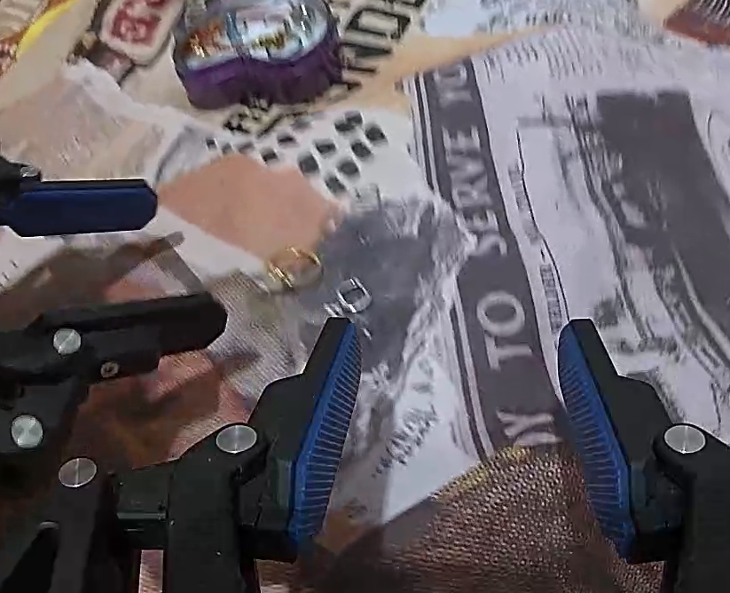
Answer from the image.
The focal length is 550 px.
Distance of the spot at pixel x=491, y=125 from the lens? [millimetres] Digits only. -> 218
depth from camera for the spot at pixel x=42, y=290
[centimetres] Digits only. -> 19.4
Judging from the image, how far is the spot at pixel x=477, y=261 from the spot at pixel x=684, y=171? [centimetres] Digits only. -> 11.6
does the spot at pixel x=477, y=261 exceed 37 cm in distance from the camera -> No.
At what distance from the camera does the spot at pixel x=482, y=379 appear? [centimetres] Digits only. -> 16.1
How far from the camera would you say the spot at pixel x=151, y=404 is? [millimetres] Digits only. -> 162
